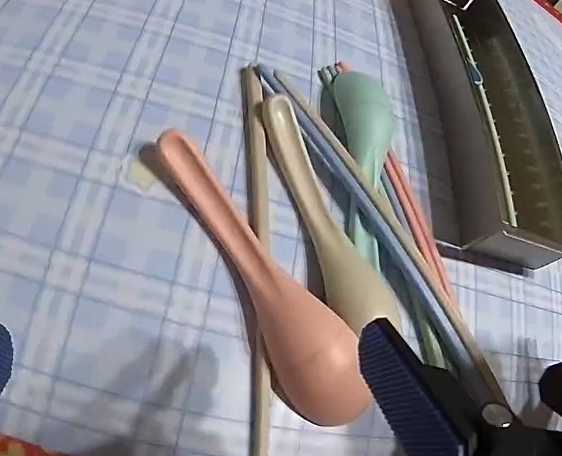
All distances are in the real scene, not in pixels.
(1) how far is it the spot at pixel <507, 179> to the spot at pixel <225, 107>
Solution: 0.210 m
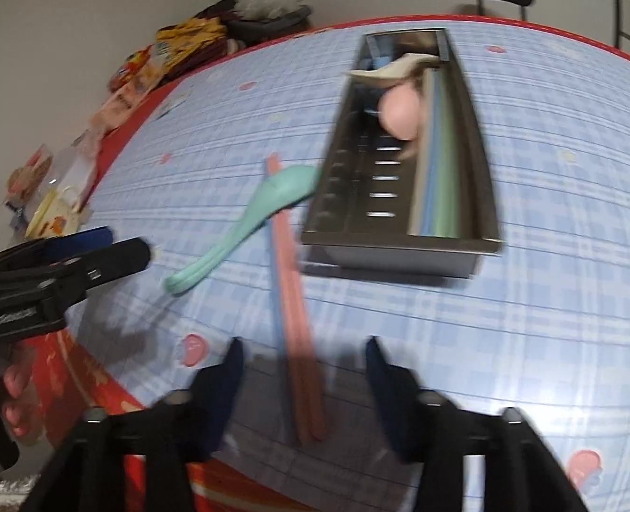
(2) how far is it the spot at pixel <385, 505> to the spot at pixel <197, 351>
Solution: 0.151 m
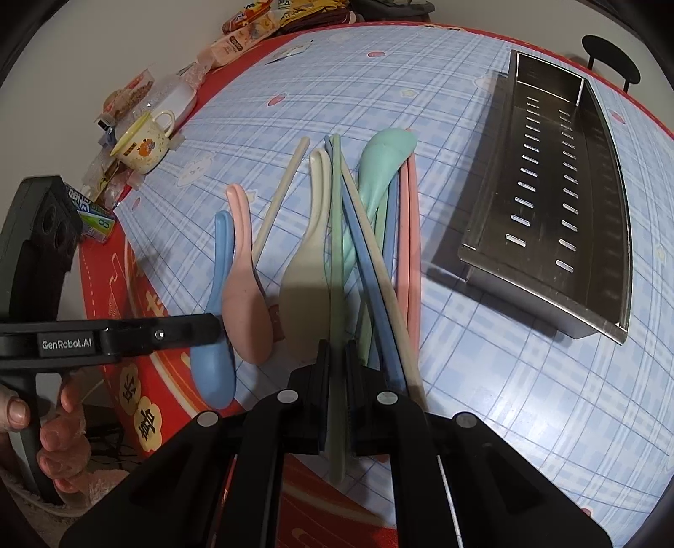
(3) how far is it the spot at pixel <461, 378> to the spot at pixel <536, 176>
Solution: 0.149 m
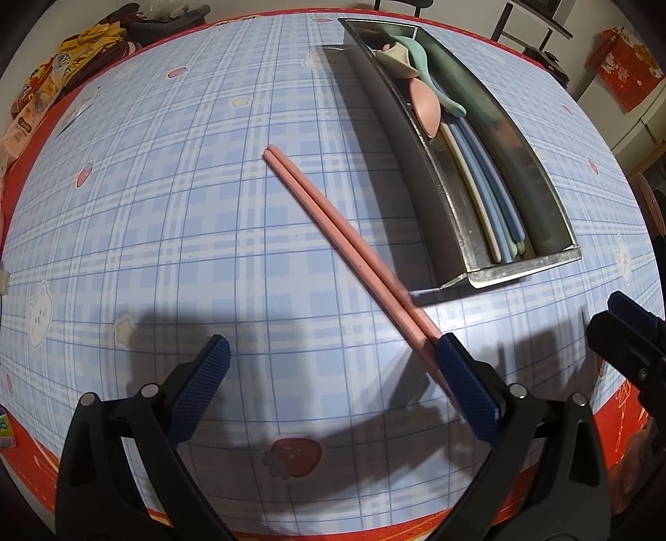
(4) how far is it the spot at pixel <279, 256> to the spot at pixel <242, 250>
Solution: 0.020 m
